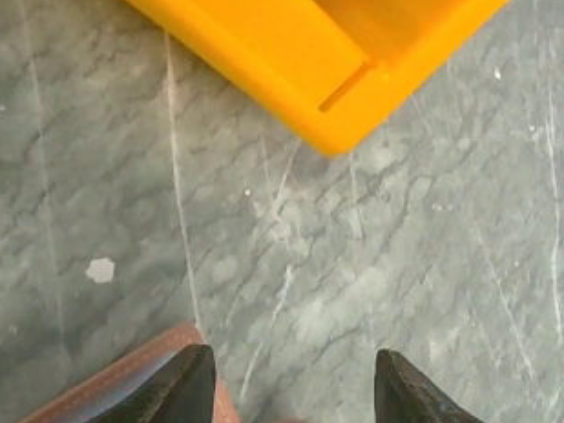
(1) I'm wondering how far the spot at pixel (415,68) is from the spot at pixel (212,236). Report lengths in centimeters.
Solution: I get 7.4cm.
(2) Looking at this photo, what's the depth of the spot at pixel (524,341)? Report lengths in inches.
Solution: Its depth is about 12.7in.
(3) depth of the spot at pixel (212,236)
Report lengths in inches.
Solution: The spot at pixel (212,236) sits about 8.3in away.
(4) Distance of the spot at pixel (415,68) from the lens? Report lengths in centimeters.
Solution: 19.0cm.
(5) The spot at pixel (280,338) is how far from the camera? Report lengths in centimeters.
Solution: Roughly 22.2cm from the viewpoint.
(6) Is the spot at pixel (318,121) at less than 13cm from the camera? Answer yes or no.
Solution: no
